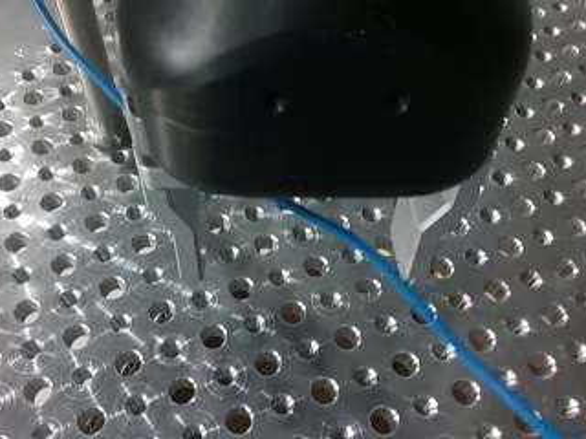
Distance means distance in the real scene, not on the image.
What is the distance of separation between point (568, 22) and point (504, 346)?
0.588 feet

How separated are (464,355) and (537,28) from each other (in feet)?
0.585

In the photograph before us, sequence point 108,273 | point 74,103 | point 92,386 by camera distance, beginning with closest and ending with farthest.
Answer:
point 92,386 → point 108,273 → point 74,103

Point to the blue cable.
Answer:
[345, 240]

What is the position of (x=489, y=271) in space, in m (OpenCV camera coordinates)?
(0.071, 0.019, 0.204)

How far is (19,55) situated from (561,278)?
0.243 m

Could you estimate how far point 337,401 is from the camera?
17.5cm

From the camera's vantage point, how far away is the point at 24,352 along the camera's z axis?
17.6 centimetres

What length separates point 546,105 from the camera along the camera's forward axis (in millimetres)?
254

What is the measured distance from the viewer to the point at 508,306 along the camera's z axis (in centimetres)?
19.7

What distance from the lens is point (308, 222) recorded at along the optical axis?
21.0 cm

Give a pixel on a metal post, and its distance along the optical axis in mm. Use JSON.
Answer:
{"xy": [107, 121], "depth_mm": 216}

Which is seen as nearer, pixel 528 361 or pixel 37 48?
pixel 528 361

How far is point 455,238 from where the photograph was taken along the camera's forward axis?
0.691 feet

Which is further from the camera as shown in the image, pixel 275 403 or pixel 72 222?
pixel 72 222

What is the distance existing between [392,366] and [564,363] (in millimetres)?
56

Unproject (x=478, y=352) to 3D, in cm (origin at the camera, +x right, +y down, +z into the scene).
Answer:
(6.1, 4.4, 18.7)

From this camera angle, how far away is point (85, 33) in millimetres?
181

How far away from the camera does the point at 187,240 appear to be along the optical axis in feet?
0.522
